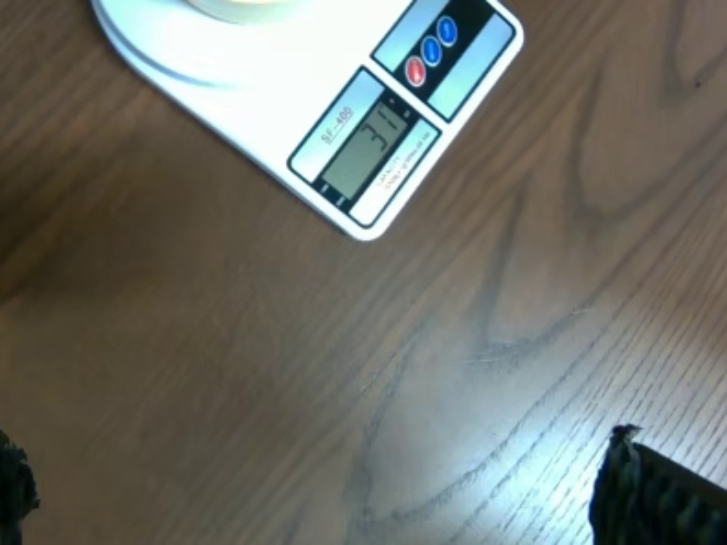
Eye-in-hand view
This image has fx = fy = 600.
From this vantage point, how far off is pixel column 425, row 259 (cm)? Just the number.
32.9
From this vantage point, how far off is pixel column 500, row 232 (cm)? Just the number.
33.6
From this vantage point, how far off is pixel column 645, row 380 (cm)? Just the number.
34.2
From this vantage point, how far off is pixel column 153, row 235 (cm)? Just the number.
30.8
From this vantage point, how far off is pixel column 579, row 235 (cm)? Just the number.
34.3
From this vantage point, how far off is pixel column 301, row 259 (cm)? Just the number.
31.9
